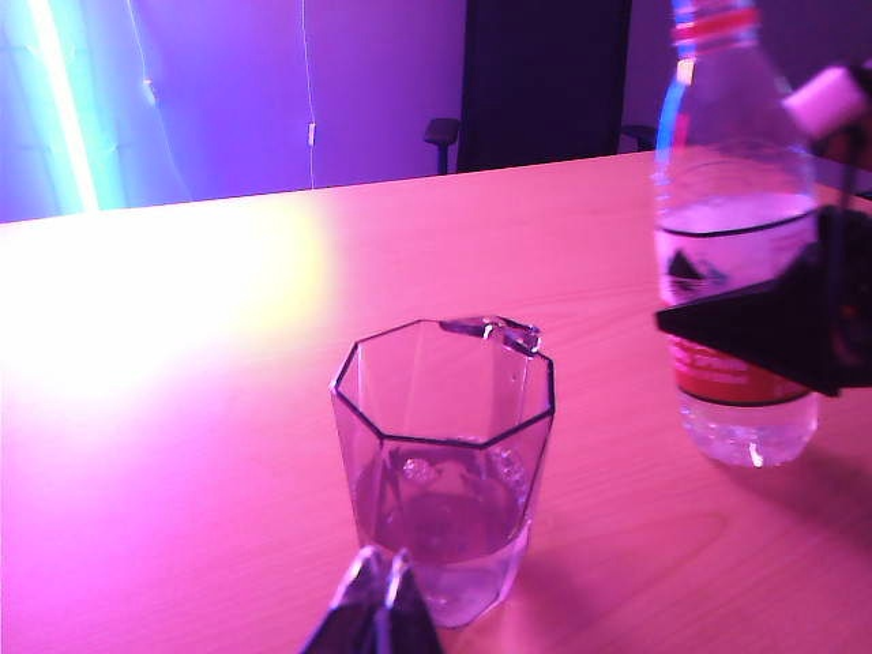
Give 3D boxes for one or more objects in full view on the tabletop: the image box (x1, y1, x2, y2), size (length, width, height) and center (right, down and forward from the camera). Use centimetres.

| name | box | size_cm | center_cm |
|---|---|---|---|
| clear glass cup | [331, 317, 555, 627] | [7.7, 7.5, 10.6] | [0.3, 6.1, 25.0] |

